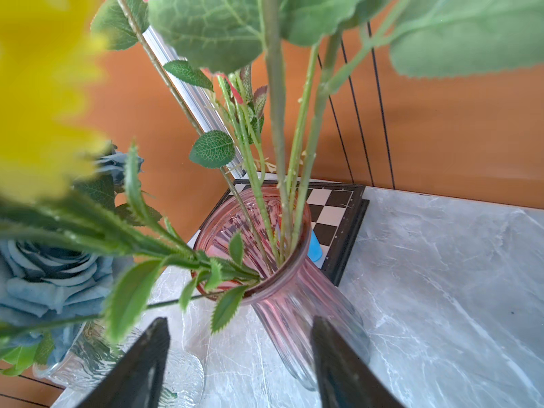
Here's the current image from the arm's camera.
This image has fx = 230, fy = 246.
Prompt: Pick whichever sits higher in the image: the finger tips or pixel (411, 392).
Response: the finger tips

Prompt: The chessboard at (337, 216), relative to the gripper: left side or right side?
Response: right

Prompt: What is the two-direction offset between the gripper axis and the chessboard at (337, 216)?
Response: 15.2 centimeters right / 9.6 centimeters down

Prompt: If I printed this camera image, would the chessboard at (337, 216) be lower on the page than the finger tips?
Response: no

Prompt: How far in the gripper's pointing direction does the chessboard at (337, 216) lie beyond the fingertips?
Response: about 25.1 centimeters

